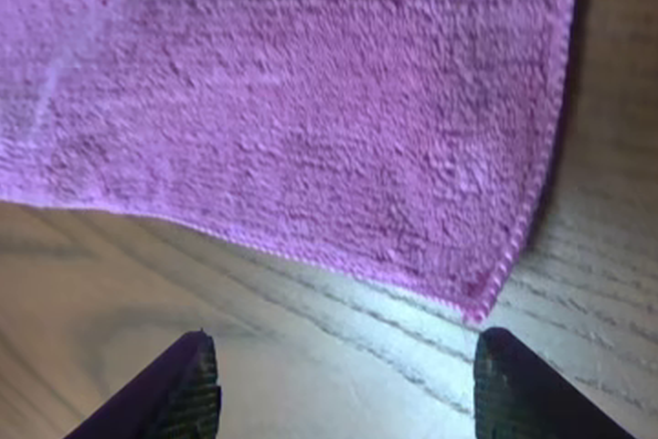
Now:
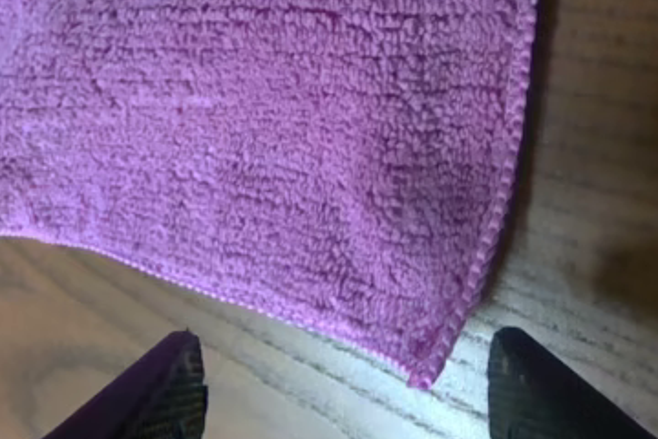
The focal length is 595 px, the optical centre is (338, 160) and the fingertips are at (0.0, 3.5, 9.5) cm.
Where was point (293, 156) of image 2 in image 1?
[353, 126]
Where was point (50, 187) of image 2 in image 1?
[121, 162]
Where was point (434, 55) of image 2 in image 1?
[484, 35]
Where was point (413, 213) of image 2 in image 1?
[464, 173]
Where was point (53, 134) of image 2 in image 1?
[129, 112]
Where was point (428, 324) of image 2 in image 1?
[479, 268]
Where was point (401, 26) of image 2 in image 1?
[457, 10]
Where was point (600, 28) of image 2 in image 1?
[629, 10]
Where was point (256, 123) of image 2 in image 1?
[320, 98]
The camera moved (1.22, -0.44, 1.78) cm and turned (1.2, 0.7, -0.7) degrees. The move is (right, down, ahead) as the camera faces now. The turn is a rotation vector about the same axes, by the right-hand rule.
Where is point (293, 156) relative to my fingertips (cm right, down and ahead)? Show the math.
Match in image 1: (353, 126)
Lens distortion: small
Corrected for the turn = (353, 126) rotated by (-1.2, -0.7, 0.7) degrees = (346, 139)
Parallax in x = 346 - 293 = 53 px
Pixels from centre = 346 - 338 = 8 px
Depth = (focal length × move right - pixels from centre × move ahead) / parallax = (595 × 1.22 - 8 × 1.78) / 53 = (725.9 - 14.24) / 53 = 711.66 / 53 = 13.4 cm
Right of the camera = (x - centre x) × depth / focal length = (293 - 338) × 13.4 / 595 = -1.0 cm
Down from the camera = (y - centre y) × depth / focal length = (156 - 160) × 13.4 / 595 = -0.1 cm
Offset = (right, down, depth) - fingertips = (-1.0, -0.1, 13.4) - (0.0, 3.5, 9.5) = (-1.0, -3.6, 3.9) cm
Would closing now pinch that exact spot? no
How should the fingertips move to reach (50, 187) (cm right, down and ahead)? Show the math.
Match in image 1: (121, 162)
Lens distortion: small
Corrected for the turn = (121, 162) rotated by (-1.2, -0.7, 0.7) degrees = (113, 172)
Parallax in x = 113 - 50 = 63 px
Pixels from centre = 113 - 338 = -225 px
Depth = (focal length × move right - pixels from centre × move ahead) / parallax = (595 × 1.22 - (-225) × 1.78) / 63 = (725.9 - (-400.5)) / 63 = 1126.4 / 63 = 17.9 cm
Right of the camera = (x - centre x) × depth / focal length = (50 - 338) × 17.9 / 595 = -8.7 cm
Down from the camera = (y - centre y) × depth / focal length = (187 - 160) × 17.9 / 595 = 0.8 cm
Offset = (right, down, depth) - fingertips = (-8.7, 0.8, 17.9) - (0.0, 3.5, 9.5) = (-8.7, -2.7, 8.4) cm
Would closing now pinch that exact spot? no
